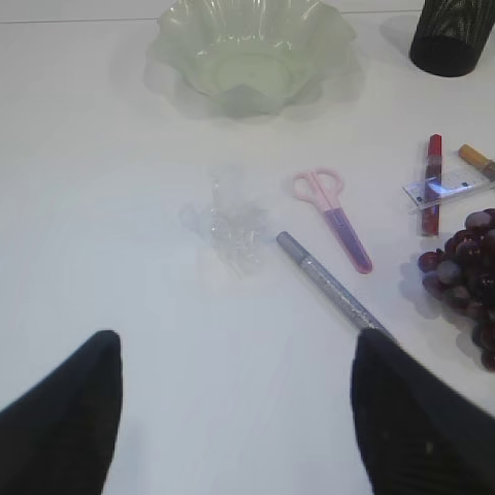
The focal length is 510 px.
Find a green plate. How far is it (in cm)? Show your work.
Position in the image: (254, 52)
Edges: (160, 57), (350, 57)
Apparent size = 350 - 160 = 190 px
Physical size ≈ 20.8 cm
Depth = focal length · physical size / apparent size = 510 · 20.8 / 190 = 55.8 cm
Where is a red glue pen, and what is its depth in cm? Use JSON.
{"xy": [434, 170], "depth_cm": 48.8}
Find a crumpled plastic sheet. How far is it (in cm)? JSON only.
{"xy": [232, 222], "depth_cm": 45.7}
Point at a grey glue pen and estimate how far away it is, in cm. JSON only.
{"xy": [330, 288], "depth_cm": 40.2}
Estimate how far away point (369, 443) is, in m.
0.106
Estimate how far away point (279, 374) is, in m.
0.368
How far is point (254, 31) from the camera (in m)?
0.623
